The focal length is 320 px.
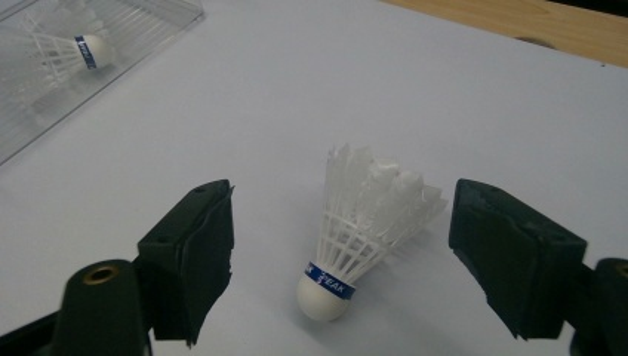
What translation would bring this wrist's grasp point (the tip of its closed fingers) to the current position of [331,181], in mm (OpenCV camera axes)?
(0, -5, 43)

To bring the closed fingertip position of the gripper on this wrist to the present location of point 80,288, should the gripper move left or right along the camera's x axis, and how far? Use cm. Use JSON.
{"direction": "left", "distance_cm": 5.2}

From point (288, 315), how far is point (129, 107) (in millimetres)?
207

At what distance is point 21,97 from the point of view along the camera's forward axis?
0.261 metres

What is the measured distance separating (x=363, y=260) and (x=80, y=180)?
8.00 inches

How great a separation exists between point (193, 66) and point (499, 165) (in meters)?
0.249

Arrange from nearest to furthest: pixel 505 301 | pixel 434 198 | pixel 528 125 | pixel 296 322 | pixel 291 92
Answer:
pixel 505 301
pixel 434 198
pixel 296 322
pixel 528 125
pixel 291 92

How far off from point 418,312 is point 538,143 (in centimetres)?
13.5

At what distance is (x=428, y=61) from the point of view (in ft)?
0.828

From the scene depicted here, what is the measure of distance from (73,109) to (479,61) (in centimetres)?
32.6

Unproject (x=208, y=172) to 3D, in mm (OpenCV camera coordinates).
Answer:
(-71, -3, 216)

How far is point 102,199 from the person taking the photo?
0.212 metres

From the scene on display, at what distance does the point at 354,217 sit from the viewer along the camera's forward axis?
5.68 inches

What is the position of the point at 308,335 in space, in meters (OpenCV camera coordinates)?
(-0.002, 0.078, 0.158)

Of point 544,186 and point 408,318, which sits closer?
point 408,318

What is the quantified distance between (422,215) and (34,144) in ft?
0.935

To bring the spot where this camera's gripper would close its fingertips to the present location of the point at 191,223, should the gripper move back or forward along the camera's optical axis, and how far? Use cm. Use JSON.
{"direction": "back", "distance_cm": 4.0}

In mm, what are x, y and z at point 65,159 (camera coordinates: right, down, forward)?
(-182, -14, 234)

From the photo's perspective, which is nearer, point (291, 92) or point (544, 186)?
point (544, 186)

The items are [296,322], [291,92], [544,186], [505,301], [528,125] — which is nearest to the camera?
[505,301]

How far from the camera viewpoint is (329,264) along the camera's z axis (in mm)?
148

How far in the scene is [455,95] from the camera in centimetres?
23.1

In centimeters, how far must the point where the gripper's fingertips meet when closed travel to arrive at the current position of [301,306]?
6.8

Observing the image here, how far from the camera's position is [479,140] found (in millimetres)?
209

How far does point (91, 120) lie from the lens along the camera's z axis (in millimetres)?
253

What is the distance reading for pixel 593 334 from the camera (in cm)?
6.2

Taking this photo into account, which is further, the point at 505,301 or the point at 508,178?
the point at 508,178
